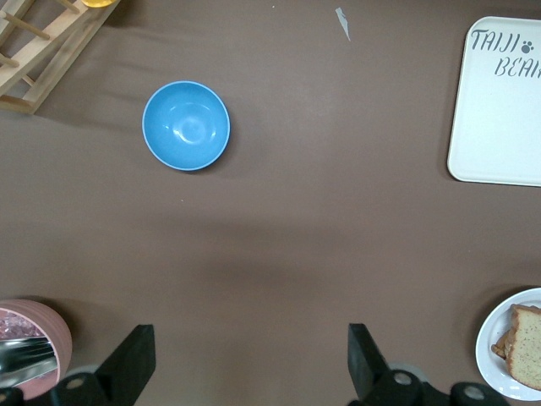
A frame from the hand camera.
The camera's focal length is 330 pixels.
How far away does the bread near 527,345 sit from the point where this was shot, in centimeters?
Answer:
56.0
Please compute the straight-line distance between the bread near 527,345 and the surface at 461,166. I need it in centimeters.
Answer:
32.9
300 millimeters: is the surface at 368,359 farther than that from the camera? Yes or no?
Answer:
No.
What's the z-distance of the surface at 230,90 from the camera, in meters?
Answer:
0.540
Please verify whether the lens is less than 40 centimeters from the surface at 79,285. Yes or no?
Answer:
No.
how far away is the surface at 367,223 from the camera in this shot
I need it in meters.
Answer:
0.577
